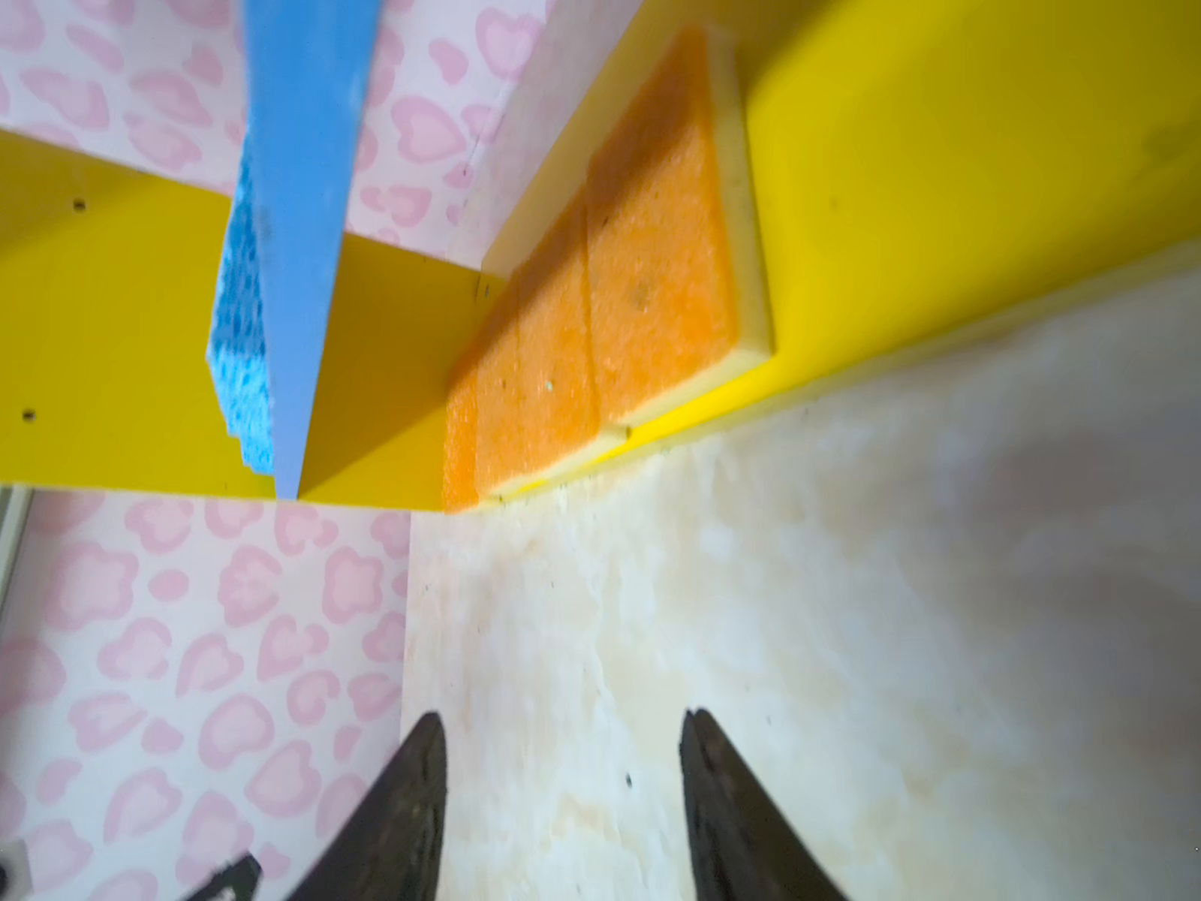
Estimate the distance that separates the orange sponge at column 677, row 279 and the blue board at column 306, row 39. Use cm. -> 13 cm
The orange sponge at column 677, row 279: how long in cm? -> 12 cm
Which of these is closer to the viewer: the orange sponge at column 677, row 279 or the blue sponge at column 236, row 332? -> the blue sponge
